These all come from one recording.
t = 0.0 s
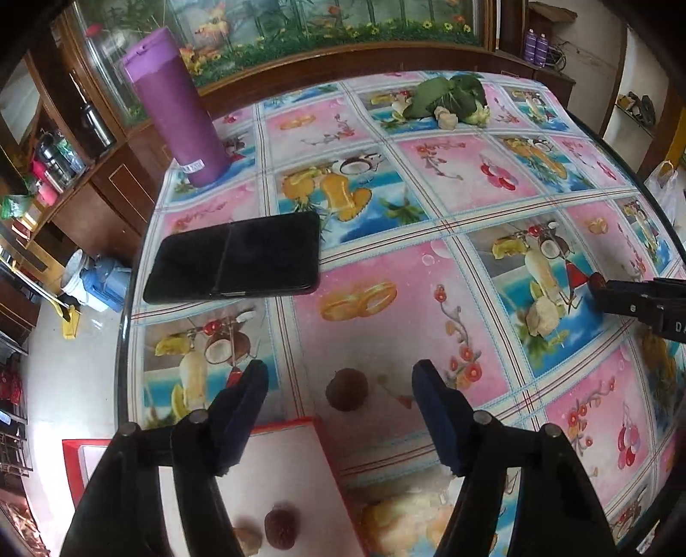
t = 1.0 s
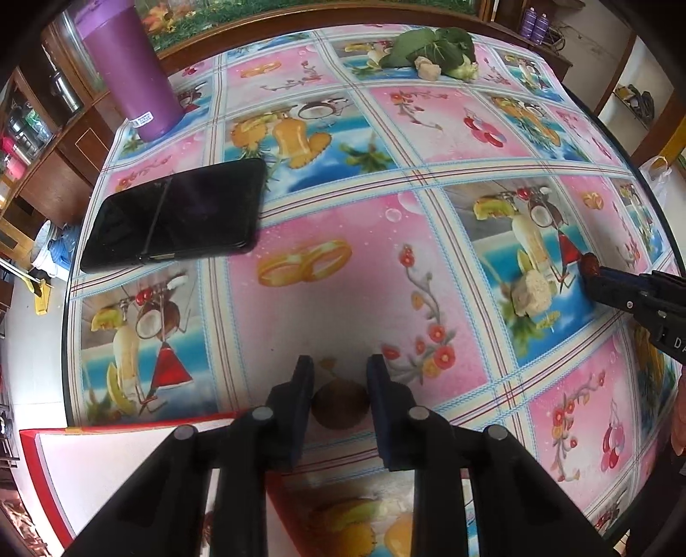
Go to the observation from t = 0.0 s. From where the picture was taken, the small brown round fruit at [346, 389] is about 16 centimetres away.
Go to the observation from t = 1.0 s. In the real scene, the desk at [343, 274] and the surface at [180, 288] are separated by 10 centimetres, point to point.
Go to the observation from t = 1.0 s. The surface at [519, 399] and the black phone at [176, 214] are 25 centimetres apart.
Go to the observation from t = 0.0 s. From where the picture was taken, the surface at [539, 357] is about 14 centimetres away.
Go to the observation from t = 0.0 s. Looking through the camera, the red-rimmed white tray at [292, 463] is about 13 centimetres away.
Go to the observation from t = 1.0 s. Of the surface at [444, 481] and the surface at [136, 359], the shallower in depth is the surface at [444, 481].
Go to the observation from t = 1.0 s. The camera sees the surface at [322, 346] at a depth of 13 centimetres.
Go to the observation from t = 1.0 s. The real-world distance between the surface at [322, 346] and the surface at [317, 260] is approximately 5 centimetres.
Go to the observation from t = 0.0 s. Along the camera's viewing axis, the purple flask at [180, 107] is 19 centimetres out.
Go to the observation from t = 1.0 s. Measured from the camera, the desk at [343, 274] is 14 centimetres away.
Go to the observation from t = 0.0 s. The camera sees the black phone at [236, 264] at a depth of 20 centimetres.
